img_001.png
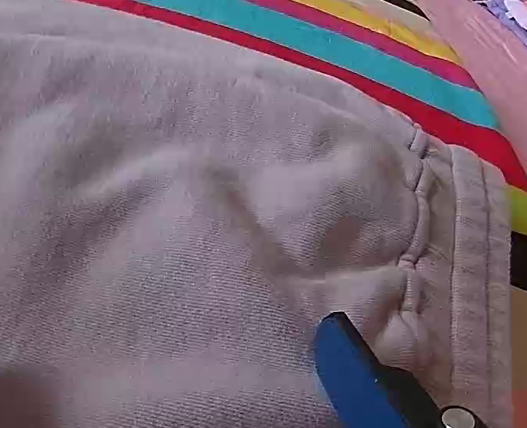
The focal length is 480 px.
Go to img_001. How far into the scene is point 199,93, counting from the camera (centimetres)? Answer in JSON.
{"result_cm": 19}
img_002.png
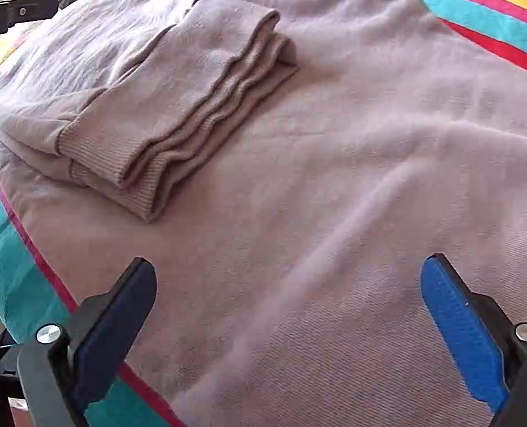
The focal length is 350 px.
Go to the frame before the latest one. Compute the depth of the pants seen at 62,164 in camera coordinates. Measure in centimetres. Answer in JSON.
{"result_cm": 15}
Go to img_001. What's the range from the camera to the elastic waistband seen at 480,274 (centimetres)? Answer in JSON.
{"result_cm": 17}
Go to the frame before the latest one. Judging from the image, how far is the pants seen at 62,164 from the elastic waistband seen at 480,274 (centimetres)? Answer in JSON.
{"result_cm": 16}
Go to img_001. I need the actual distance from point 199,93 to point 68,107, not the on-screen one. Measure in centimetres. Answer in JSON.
{"result_cm": 5}
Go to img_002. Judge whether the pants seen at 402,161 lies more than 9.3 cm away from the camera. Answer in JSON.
{"result": true}
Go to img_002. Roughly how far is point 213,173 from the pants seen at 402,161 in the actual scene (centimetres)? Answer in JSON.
{"result_cm": 9}
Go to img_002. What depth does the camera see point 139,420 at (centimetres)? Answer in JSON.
{"result_cm": 11}
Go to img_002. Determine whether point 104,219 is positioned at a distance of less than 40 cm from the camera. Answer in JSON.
{"result": true}
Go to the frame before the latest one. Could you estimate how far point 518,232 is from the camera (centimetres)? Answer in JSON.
{"result_cm": 26}
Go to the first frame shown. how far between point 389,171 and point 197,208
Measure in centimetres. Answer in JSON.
{"result_cm": 8}
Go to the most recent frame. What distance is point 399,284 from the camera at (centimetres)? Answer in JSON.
{"result_cm": 12}
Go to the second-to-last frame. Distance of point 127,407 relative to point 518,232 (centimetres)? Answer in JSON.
{"result_cm": 24}
